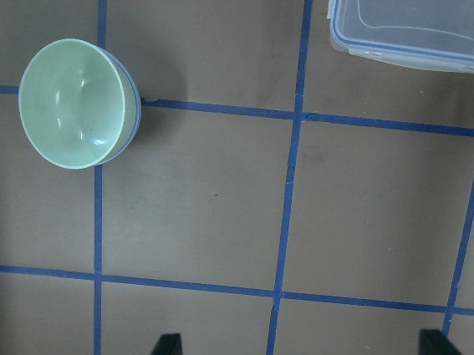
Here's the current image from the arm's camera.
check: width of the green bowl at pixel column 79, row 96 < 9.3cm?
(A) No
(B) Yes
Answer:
A
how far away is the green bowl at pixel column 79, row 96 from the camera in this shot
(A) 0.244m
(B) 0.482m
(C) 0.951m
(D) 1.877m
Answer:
B
